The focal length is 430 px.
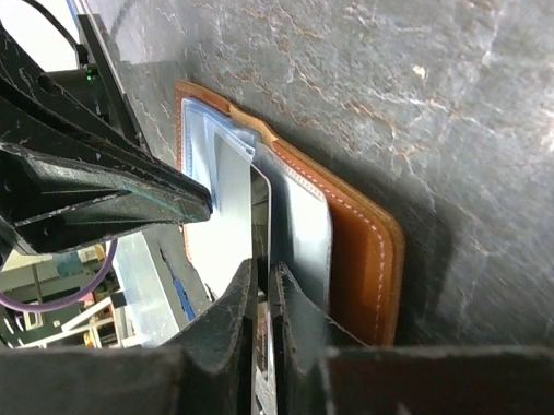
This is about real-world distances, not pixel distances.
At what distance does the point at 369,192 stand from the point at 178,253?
0.736 ft

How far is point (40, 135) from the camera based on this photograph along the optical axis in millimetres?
153

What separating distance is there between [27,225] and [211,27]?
0.113m

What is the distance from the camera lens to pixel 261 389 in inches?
4.09

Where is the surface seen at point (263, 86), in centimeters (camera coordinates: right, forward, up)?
(-0.4, 14.3, 4.0)

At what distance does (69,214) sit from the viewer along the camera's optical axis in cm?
18.9

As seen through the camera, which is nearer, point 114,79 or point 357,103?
point 357,103

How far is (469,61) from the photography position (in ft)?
0.248

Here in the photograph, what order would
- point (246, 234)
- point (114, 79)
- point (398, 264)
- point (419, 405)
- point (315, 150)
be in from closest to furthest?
1. point (419, 405)
2. point (398, 264)
3. point (315, 150)
4. point (246, 234)
5. point (114, 79)

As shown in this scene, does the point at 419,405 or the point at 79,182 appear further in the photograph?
the point at 79,182

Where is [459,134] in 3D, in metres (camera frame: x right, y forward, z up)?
(0.034, 0.081, 0.014)

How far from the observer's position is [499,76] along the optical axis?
0.071 meters

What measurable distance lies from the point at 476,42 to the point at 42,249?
7.27 inches

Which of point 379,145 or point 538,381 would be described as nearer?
point 538,381

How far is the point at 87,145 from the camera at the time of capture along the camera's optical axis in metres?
0.165

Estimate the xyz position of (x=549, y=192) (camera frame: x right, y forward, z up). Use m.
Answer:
(0.043, 0.068, 0.002)

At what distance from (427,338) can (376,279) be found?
0.018m

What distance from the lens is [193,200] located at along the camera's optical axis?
0.184 meters

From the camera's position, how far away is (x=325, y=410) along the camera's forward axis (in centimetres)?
3.2

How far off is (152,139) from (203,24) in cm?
14.7

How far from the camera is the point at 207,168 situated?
0.189 m

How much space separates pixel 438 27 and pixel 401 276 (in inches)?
2.09

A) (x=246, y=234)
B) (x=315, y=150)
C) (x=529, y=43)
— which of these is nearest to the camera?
(x=529, y=43)
